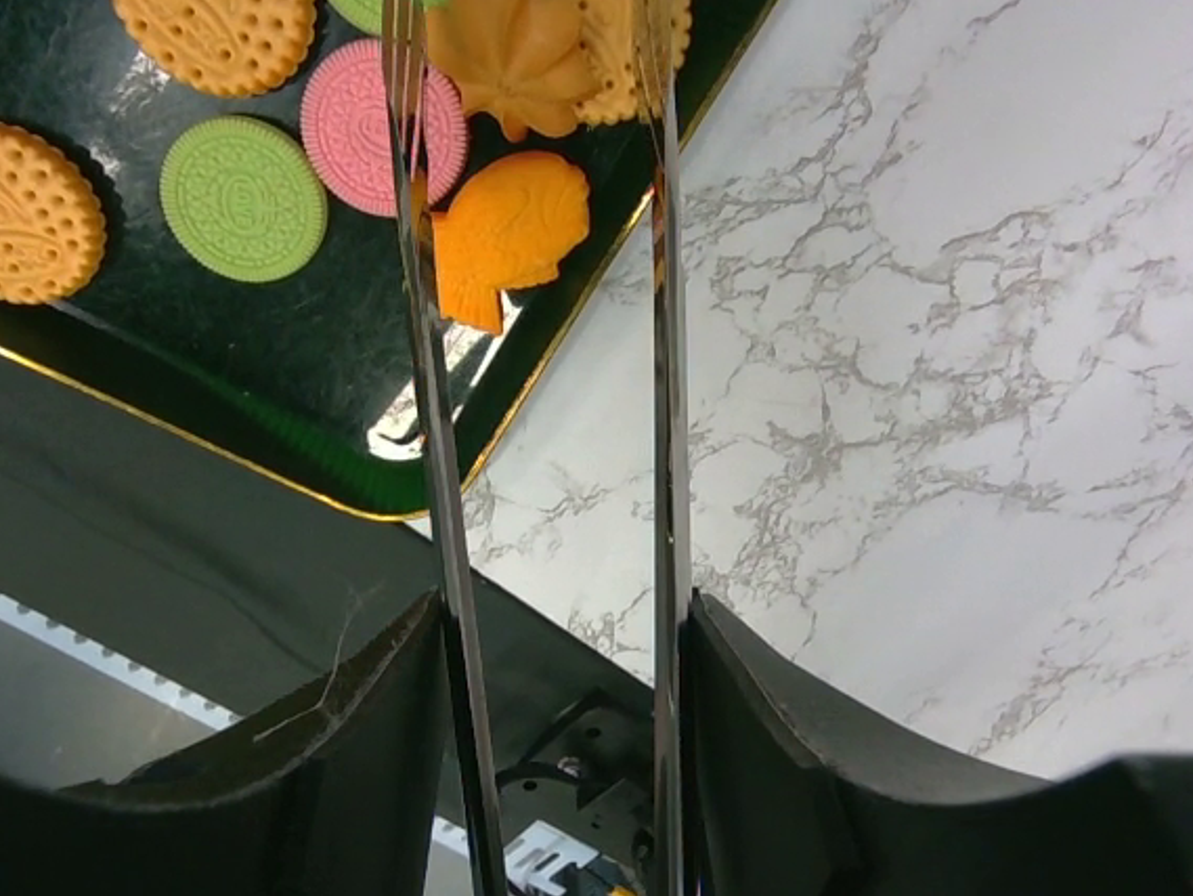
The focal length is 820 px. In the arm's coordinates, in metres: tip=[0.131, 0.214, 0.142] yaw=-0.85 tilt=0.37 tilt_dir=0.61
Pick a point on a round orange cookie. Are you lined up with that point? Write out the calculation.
Round orange cookie: at (617, 64)
Going straight down, the gripper lands at: (547, 361)
Offset right in the image ≈ 0.019 m
Offset up in the image ≈ 0.087 m
Image right, in the arm's axes = (cos(yaw), sin(yaw)) = (cos(-0.85), sin(-0.85)) = (0.660, -0.751)
Image up, in the arm's axes = (-sin(yaw), cos(yaw)) = (0.751, 0.660)
Move = offset right · image right + offset up · image up = 0.019 · (0.660, -0.751) + 0.087 · (0.751, 0.660) = (0.078, 0.043) m
Goal = tip + move = (0.131, 0.214) + (0.078, 0.043) = (0.209, 0.257) m
Length of the move = √(0.078² + 0.043²) = 0.089 m
Lined up (within 0.02 m)? 0.089 ≥ 0.02, so no
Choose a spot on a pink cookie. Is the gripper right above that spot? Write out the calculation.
Pink cookie: at (342, 116)
Going straight down, the gripper lands at: (547, 361)
Offset right in the image ≈ -0.053 m
Offset up in the image ≈ 0.075 m
Image right, in the arm's axes = (cos(yaw), sin(yaw)) = (cos(-0.85), sin(-0.85)) = (0.660, -0.751)
Image up, in the arm's axes = (-sin(yaw), cos(yaw)) = (0.751, 0.660)
Move = offset right · image right + offset up · image up = -0.053 · (0.660, -0.751) + 0.075 · (0.751, 0.660) = (0.021, 0.089) m
Goal = tip + move = (0.131, 0.214) + (0.021, 0.089) = (0.152, 0.303) m
Length of the move = √(0.021² + 0.089²) = 0.091 m
Lined up (within 0.02 m)? 0.091 ≥ 0.02, so no
